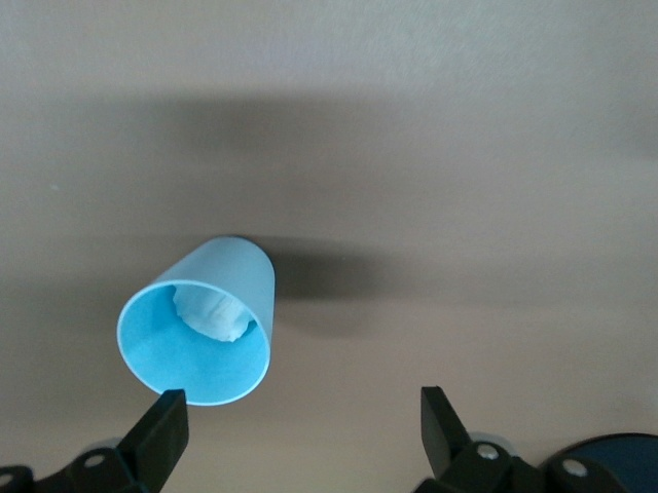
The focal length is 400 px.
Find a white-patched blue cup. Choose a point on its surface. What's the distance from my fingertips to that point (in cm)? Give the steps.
Where the fingertips would meet: pixel (305, 392), depth ≈ 16.4 cm
White-patched blue cup: pixel (168, 354), depth ≈ 23.1 cm
Forward = object depth - fingertip depth = 23.1 - 16.4 = 6.7 cm
Right of the fingertips ≈ -8.5 cm
Down from the fingertips ≈ 0.3 cm
Distance = √(forward² + right² + down²) = √(6.7² + (-8.5)² + 0.3²) = 10.8 cm
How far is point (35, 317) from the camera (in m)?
0.29
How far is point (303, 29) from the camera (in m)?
0.21
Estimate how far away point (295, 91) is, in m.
0.22
